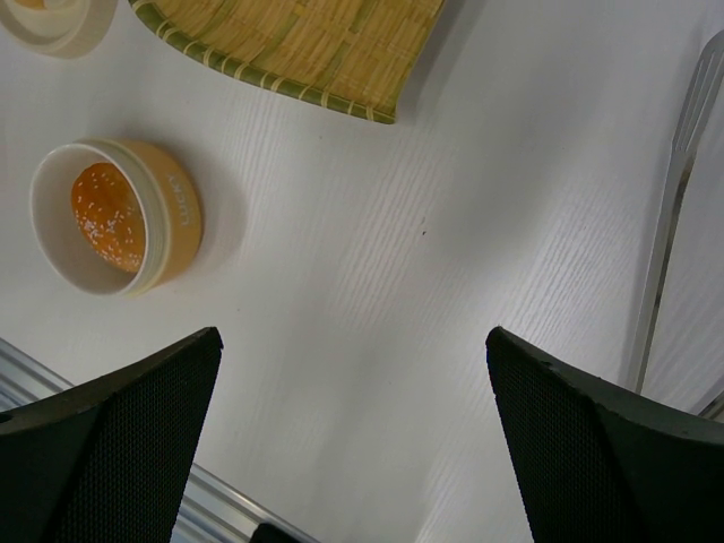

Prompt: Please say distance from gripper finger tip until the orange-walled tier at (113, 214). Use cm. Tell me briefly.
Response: About 23.1 centimeters.

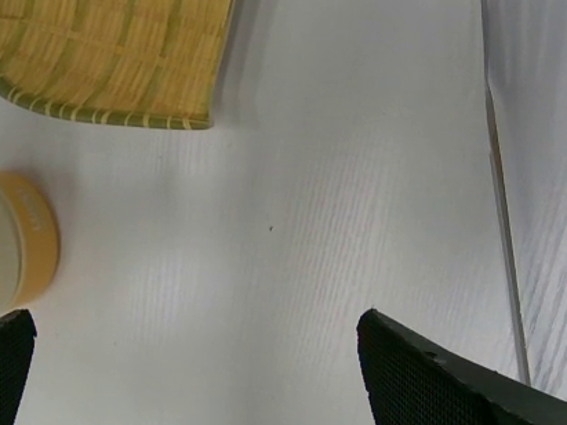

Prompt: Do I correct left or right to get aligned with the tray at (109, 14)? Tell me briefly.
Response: Left.

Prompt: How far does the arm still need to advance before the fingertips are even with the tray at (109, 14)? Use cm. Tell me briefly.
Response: Roughly 27.8 centimeters.

